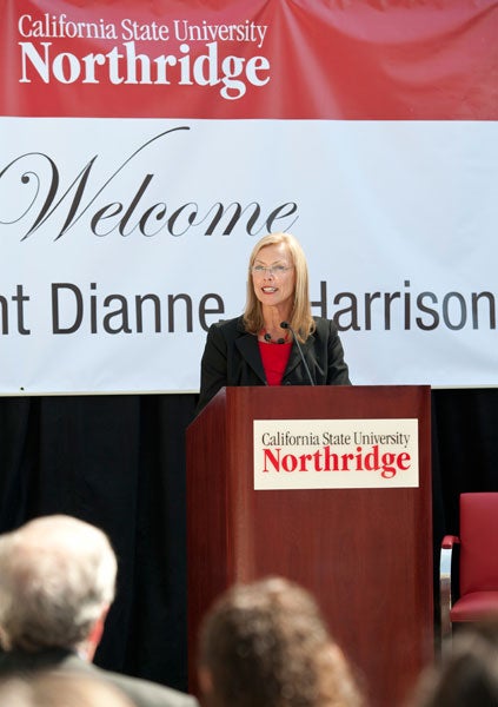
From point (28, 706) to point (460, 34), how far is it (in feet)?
23.5

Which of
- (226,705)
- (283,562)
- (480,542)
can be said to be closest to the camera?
(226,705)

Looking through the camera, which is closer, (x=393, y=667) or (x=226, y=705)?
(x=226, y=705)

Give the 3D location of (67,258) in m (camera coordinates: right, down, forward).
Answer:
(-0.74, -0.39, 8.64)

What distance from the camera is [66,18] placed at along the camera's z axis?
8802 mm

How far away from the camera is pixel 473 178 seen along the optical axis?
29.7ft

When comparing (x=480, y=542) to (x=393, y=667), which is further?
(x=480, y=542)

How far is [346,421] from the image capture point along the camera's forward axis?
536 centimetres

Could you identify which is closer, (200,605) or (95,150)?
(200,605)

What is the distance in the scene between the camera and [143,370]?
870 centimetres

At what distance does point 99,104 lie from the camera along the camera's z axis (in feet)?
28.8

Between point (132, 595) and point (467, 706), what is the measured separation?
707 centimetres

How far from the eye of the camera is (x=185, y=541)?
911 cm

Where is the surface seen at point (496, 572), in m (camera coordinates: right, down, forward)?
(0.95, 0.84, 8.11)

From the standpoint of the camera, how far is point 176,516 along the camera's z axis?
29.9 ft

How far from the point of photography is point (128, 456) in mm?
9034

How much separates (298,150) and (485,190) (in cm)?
84

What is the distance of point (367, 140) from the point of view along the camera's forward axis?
8961 millimetres

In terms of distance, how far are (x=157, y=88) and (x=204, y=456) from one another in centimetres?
310

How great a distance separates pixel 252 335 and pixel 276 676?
430 cm

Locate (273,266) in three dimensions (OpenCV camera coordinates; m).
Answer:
(0.08, -0.27, 6.66)

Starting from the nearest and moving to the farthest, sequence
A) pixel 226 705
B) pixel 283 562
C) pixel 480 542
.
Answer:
pixel 226 705 → pixel 283 562 → pixel 480 542

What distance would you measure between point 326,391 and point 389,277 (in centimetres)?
360
